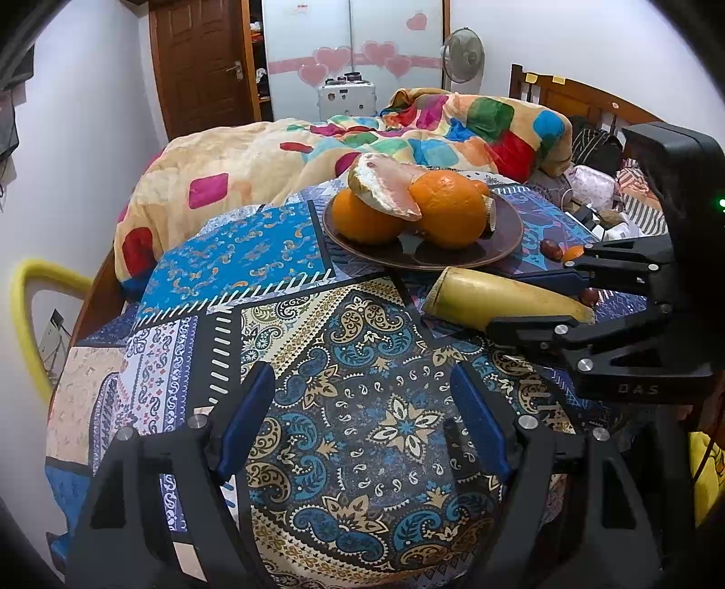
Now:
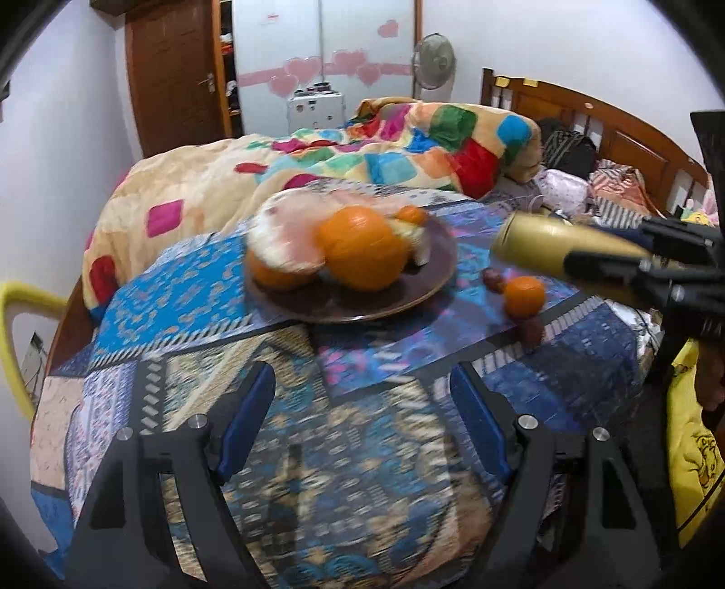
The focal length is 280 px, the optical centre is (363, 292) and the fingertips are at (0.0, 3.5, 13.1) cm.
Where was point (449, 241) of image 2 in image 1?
[512, 213]
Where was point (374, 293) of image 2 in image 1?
[454, 252]
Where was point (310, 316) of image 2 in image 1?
[405, 265]
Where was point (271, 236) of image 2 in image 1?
[376, 184]
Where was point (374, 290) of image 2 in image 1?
[457, 247]
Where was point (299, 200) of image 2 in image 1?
[386, 162]
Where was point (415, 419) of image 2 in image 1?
[509, 358]
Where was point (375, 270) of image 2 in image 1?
[461, 227]
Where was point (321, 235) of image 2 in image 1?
[412, 193]
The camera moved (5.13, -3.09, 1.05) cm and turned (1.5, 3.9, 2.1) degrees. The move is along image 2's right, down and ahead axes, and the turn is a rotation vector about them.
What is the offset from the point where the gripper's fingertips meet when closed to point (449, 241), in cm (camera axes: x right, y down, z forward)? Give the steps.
Same point in image 1: (512, 213)
Lens distortion: too large to triangulate
Depth by eye ≈ 24.8 cm
Right of the camera ≈ 8.0 cm
Down from the camera ≈ -4.7 cm
From the fingertips = (right, down, depth) − fingertips = (8.0, -4.7, 24.8) − (0.0, 3.5, 13.1) = (8.0, -8.2, 11.7) cm
Would closing now pinch that exact spot? no
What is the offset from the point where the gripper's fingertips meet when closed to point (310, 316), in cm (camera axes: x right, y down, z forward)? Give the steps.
Same point in image 1: (405, 265)
Lens distortion: small
With the camera's turn undone = (405, 265) rotated by (-1.5, -3.9, -2.1) degrees = (385, 271)
Disparity in x = 385 − 310 = 75 px
Pixels from centre = 385 − 363 = 22 px
Depth = (focal length × move right − pixels from centre × move ahead) / disparity = (280 × 5.13 − 22 × 1.05) / 75 = (1436.4 − 23.1) / 75 = 1413.3 / 75 = 18.8 cm
Right of the camera = (x − centre x) × depth / focal length = (310 − 363) × 18.8 / 280 = -3.6 cm
Down from the camera = (y − centre y) × depth / focal length = (316 − 292) × 18.8 / 280 = 1.6 cm
From the fingertips = (right, down, depth) − fingertips = (-3.6, 1.6, 18.8) − (0.0, 3.5, 13.1) = (-3.6, -1.9, 5.7) cm
Would closing now pinch that exact spot? no
